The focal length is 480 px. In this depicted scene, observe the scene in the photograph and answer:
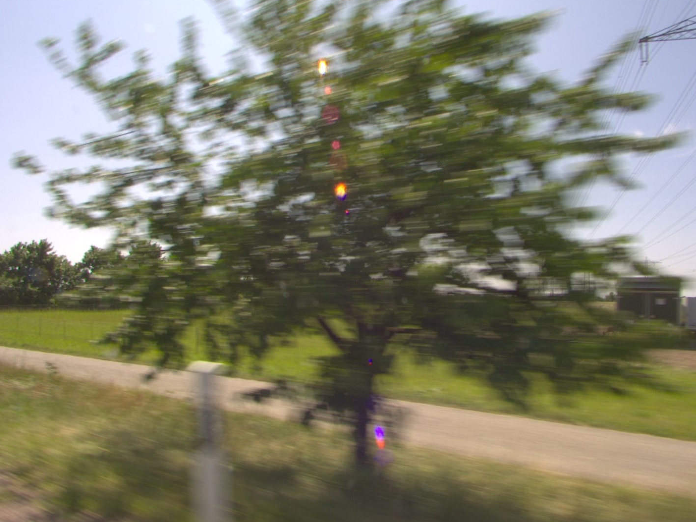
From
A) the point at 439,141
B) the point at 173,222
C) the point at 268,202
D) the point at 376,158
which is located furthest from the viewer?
the point at 173,222

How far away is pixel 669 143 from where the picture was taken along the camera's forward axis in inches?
196

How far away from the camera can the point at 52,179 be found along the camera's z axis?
4441mm

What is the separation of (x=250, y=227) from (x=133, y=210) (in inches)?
74.2

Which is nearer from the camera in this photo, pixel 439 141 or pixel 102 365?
pixel 439 141

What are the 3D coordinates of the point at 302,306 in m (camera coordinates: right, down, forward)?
(-0.42, 0.41, 4.44)

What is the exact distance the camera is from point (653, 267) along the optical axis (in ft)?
16.4

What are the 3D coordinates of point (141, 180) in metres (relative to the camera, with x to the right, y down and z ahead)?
(-2.02, -0.76, 4.79)

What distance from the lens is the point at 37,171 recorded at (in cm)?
435

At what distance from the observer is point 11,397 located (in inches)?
288

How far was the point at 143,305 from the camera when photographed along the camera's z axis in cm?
505

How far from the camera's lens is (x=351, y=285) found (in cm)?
421

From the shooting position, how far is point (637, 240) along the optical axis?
5.18m

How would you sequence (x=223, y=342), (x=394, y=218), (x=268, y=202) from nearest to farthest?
(x=268, y=202)
(x=394, y=218)
(x=223, y=342)

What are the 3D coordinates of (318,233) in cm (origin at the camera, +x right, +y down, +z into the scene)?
(-25, -22, 408)

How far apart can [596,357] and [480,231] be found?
1481mm

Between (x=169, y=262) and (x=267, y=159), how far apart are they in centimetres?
246

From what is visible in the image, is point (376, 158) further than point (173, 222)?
No

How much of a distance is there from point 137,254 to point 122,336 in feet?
2.95

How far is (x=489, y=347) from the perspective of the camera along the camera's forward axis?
13.6 ft

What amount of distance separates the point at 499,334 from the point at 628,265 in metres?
1.55

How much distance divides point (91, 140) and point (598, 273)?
18.5 feet

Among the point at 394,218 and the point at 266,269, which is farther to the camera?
the point at 266,269
